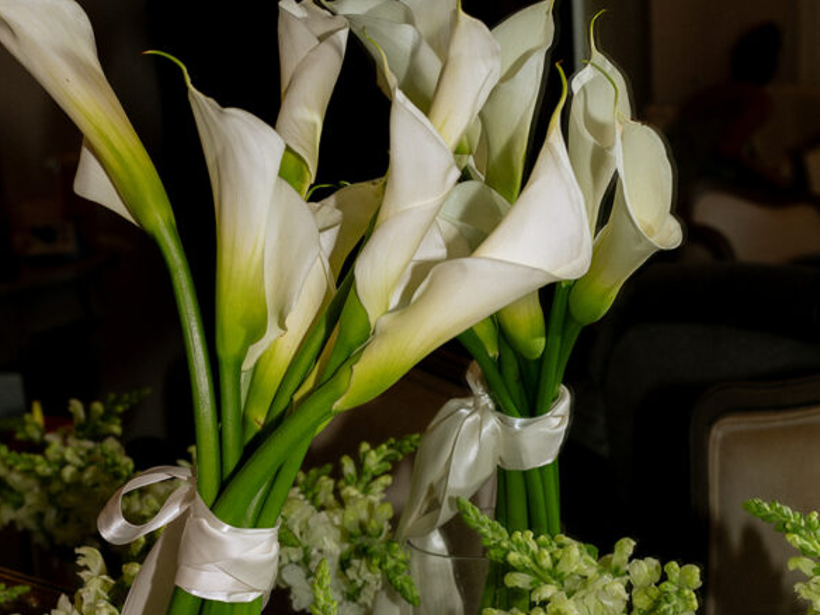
How far from the camera would you say the spot at (593, 323) is? 94.4cm
What's the distance to the white calla lily seen at (480, 275) from the camera position? 78.2cm
How far is the spot at (593, 323) away from the white calla lily seen at (480, 275)? 17.4cm
How far does the spot at (680, 377) sit from the spot at (805, 14)? 17.5cm
Let me know the depth of the spot at (680, 377). 93.0cm
